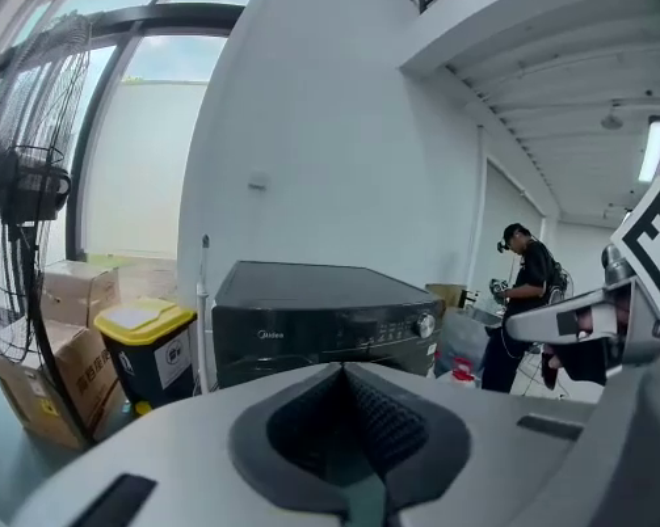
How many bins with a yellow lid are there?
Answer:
One
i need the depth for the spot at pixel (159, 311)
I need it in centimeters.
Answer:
roughly 76 centimetres
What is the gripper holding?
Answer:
Nothing
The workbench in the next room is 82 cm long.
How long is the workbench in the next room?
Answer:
82 cm
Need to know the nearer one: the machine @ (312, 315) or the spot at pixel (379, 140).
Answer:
the machine @ (312, 315)
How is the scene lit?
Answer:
It is brightly lit, with daylight from the windows and a ceiling light on the right.
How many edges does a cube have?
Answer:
12 edges
